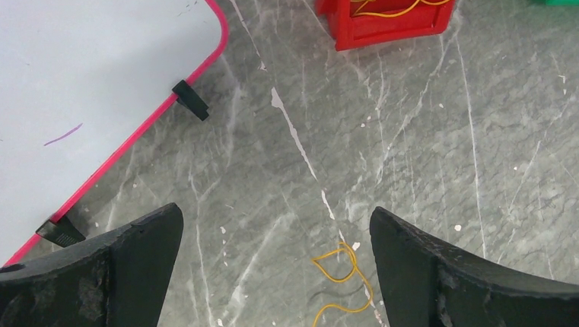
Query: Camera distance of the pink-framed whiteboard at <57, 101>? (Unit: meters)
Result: 0.233 meters
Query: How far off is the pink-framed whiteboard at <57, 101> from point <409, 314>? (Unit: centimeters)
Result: 25.9 centimeters
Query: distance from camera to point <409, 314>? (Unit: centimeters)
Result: 10.0 centimeters
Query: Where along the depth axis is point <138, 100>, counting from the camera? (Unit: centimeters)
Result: 26.0 centimeters
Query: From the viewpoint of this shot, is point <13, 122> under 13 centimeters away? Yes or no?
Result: No
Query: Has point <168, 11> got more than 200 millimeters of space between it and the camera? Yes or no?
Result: Yes
